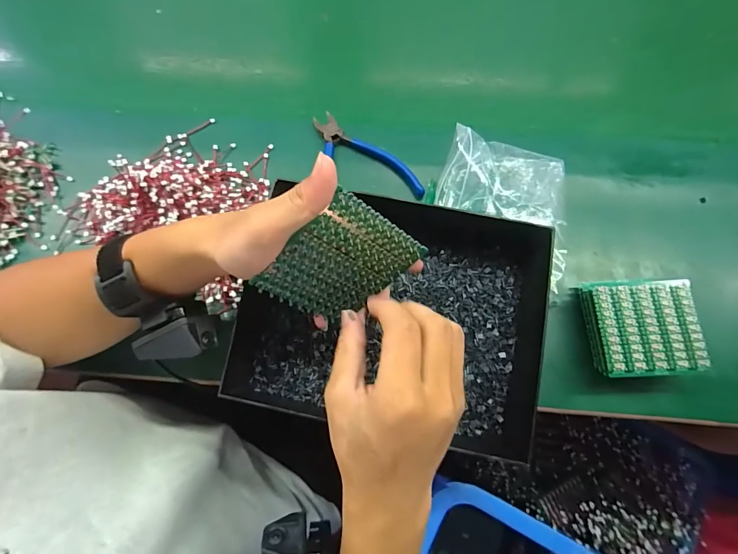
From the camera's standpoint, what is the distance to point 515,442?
663 mm

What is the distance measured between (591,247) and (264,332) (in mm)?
409

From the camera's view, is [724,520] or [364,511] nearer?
[364,511]

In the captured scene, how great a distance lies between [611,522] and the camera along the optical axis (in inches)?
23.59

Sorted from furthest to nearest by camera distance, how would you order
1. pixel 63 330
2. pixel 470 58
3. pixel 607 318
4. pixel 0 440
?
1. pixel 470 58
2. pixel 607 318
3. pixel 63 330
4. pixel 0 440

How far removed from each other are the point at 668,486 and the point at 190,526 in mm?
738

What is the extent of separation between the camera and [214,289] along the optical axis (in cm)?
37.8

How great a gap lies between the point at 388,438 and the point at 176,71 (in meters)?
0.833

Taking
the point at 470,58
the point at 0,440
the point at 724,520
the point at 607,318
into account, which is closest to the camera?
the point at 0,440

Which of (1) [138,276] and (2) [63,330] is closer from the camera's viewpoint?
(1) [138,276]

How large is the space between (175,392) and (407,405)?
370 mm

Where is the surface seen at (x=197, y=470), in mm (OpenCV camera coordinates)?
(-143, 161, 323)

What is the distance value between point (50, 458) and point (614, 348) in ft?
1.434

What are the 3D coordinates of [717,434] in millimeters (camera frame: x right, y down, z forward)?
(652, 295, 726)

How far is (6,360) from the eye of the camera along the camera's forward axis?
11.00 inches

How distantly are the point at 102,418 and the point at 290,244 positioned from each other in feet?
0.796

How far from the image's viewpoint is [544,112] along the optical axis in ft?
2.312

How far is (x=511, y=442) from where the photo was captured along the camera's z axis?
0.666 m

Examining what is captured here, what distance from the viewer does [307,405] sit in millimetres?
494

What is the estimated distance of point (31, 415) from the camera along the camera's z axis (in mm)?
268

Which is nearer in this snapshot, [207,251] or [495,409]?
[207,251]

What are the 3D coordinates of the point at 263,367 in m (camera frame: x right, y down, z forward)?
(-0.094, 0.081, 0.347)

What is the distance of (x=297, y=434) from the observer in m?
0.486
